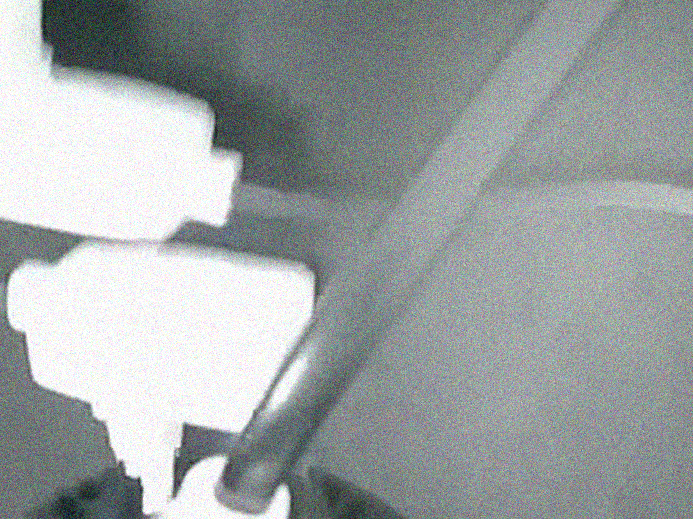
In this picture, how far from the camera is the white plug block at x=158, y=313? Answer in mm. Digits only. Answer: 194
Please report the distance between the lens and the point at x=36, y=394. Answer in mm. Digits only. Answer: 235
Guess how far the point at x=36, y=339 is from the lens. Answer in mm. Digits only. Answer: 206
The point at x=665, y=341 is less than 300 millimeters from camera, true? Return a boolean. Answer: True
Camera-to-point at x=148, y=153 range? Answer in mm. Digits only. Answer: 186
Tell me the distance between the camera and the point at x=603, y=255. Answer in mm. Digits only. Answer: 200
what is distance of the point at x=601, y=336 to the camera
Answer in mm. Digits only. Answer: 205
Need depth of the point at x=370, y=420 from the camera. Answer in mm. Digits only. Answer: 221
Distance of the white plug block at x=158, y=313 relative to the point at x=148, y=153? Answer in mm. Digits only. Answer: 29
